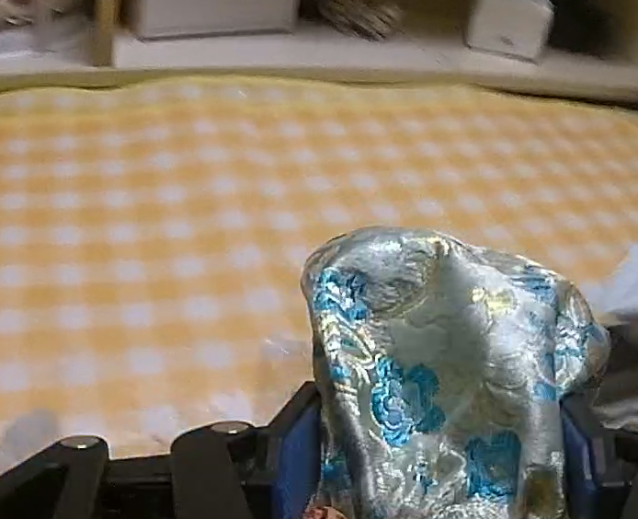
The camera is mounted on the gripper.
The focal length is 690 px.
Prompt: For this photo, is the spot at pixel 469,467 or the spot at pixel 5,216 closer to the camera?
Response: The spot at pixel 469,467

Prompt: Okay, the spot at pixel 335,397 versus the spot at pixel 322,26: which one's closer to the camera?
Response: The spot at pixel 335,397

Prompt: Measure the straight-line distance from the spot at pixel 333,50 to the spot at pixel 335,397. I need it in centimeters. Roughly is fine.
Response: 62 cm

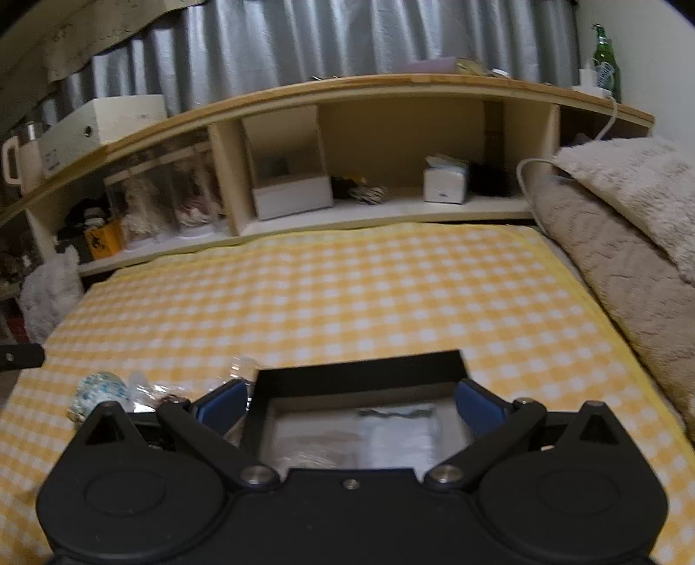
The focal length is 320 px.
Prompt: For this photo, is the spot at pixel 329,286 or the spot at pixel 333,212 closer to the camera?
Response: The spot at pixel 329,286

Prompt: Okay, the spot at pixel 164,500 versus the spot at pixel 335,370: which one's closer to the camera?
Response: The spot at pixel 164,500

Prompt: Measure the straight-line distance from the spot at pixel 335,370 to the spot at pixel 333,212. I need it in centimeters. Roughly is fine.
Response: 47 cm

